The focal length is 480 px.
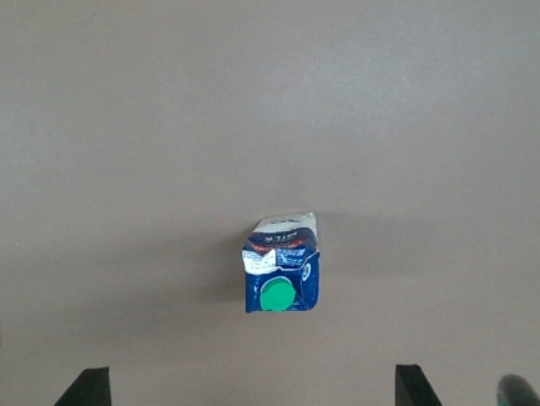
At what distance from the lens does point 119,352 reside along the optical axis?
68.4 cm

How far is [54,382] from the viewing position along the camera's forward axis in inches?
27.35

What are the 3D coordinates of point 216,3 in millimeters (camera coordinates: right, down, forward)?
(-68, -255, 614)

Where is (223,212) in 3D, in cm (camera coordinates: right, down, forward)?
(-6.1, 1.3, 64.9)

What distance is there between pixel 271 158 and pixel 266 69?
0.375 feet

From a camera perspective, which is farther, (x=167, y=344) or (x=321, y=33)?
(x=167, y=344)

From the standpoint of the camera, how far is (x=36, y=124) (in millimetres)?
647

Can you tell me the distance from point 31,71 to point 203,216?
0.29m

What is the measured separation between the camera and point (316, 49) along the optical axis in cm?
61.5

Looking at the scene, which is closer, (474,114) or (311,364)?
(474,114)

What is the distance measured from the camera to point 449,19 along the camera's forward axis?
1.972ft

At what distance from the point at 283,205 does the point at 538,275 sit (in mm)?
356

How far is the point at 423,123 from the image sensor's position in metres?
0.62

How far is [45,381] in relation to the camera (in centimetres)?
69.5

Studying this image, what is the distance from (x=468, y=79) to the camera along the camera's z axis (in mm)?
609

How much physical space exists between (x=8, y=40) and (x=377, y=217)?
1.764 feet

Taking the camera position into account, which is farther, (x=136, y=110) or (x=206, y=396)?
(x=206, y=396)

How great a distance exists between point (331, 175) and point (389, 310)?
20.1 centimetres

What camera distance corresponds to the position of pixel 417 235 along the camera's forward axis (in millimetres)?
639

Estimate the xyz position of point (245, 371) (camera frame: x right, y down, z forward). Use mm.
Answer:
(-35, 235, 677)

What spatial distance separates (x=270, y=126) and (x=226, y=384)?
1.189 feet
